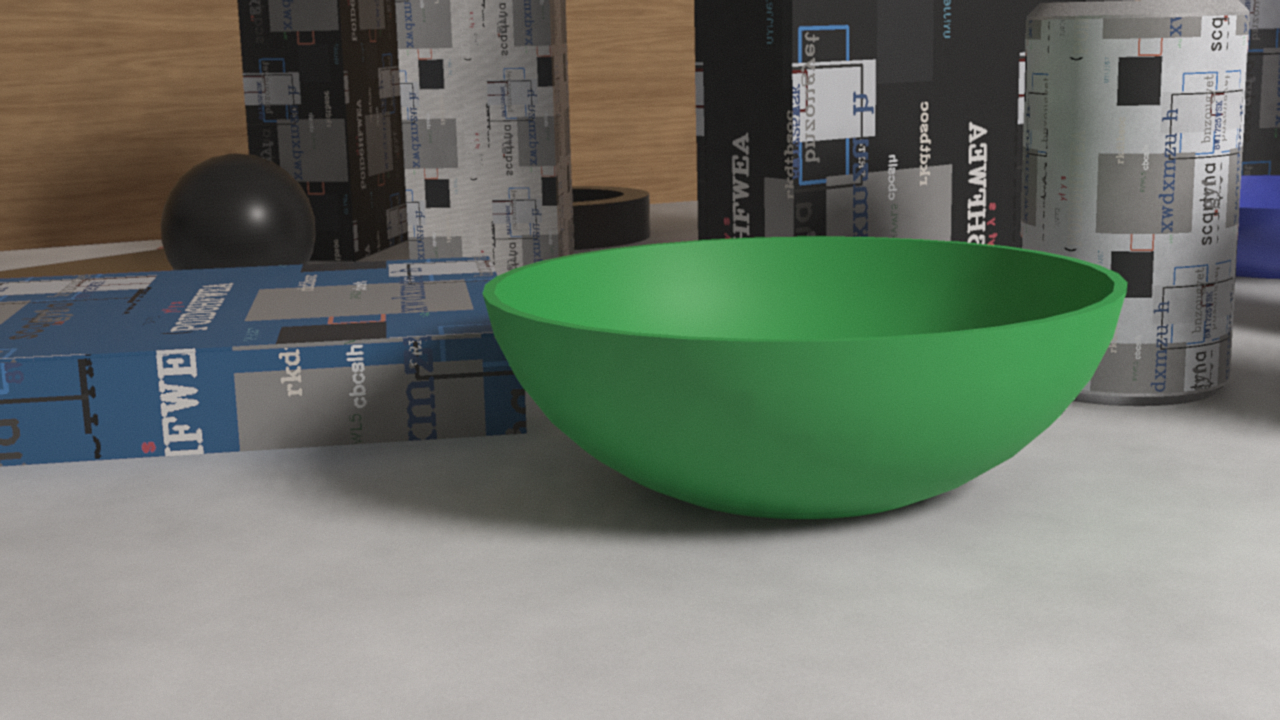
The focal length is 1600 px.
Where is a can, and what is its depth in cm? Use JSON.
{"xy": [1142, 178], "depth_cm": 47.3}
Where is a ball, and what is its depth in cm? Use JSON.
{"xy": [237, 216], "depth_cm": 67.7}
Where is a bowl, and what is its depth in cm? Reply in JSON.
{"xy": [805, 394], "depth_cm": 33.9}
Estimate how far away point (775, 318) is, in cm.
48.6
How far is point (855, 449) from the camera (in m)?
0.350
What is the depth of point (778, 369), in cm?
33.7
